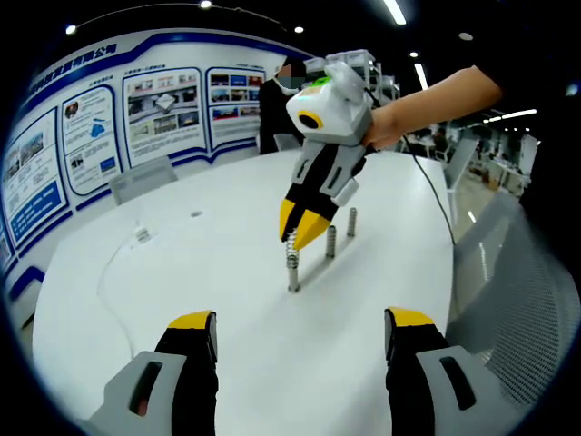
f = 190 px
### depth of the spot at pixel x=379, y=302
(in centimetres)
22.8 centimetres

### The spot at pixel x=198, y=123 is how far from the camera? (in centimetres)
181.6 centimetres

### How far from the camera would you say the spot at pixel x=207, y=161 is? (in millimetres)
2105 millimetres

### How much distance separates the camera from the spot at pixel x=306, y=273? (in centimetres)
28.8 centimetres

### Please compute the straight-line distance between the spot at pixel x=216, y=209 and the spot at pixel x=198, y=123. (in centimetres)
194.9 centimetres

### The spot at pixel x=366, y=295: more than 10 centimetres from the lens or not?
yes

